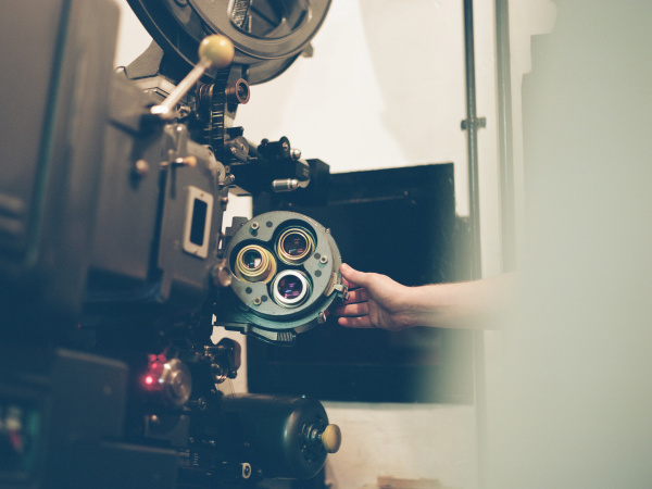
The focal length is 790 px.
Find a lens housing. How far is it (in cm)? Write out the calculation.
Position in the image: (290, 288)
Endpoints: (273, 298), (306, 278)
Span in pixels = √((306 - 273)² + (298 - 278)²) = 39 px
Physical span ≈ 6.5 cm
Distance = focal length · physical span / span in pixels = 790 · 6.5 / 39 = 131.7 cm
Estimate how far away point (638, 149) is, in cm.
152.3
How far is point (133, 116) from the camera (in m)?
1.034
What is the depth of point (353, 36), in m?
1.949
